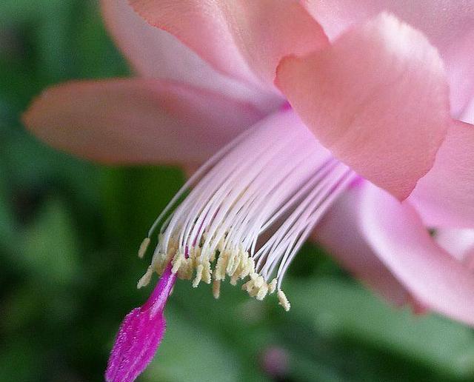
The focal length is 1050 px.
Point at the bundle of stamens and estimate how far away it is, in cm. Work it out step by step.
Location: (249, 210)
Opposite edges: (139, 286), (323, 148)
Apparent size = sqrt((323 - 139)**2 + (286 - 148)**2) = 230 px
True size ~ 2.3 cm
Distance from the camera = focal length * true size / apparent size = 1050 * 2.3 / 230 = 10.5 cm
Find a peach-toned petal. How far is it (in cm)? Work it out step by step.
Location: (136, 121)
Opposite edges: (23, 119), (252, 124)
Apparent size = sqrt((252 - 23)**2 + (124 - 119)**2) = 229 px
True size ~ 2.5 cm
Distance from the camera = focal length * true size / apparent size = 1050 * 2.5 / 229 = 11.5 cm
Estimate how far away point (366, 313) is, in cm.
15.0
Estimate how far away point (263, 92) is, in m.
0.111
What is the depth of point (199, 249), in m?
0.103
